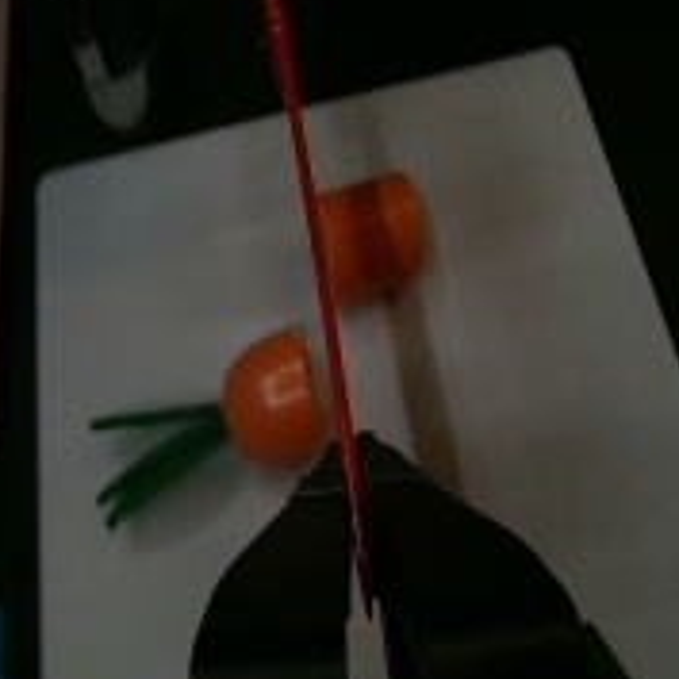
Would you say the white board @ (x=561, y=492) lies more than 10 centimeters from where the camera is?

yep

Say whether pixel (x=535, y=354) is located less than 30 centimeters from the camera that shot this.

yep

Guess how far pixel (x=258, y=504) is from the lens. Give it in cm.

23.9

